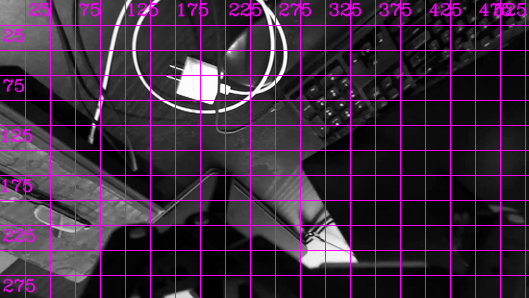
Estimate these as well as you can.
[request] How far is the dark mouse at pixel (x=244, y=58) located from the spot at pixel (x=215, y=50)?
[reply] 4.1 cm.
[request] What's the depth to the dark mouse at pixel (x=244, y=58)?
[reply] 40.2 cm.
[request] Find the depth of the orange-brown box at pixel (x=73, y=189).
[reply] 40.0 cm.
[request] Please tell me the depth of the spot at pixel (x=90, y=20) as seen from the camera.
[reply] 37.1 cm.
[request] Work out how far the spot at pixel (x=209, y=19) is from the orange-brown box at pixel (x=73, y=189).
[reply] 24.2 cm.
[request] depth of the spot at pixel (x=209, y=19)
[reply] 40.1 cm.
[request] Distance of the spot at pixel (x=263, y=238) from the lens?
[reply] 9.7 cm.
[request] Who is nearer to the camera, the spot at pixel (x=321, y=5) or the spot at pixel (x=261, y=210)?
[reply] The spot at pixel (x=321, y=5).
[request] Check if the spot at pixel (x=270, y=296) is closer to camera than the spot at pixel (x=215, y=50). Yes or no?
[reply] Yes.
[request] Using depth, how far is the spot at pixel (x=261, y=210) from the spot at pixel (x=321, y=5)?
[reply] 31.4 cm.
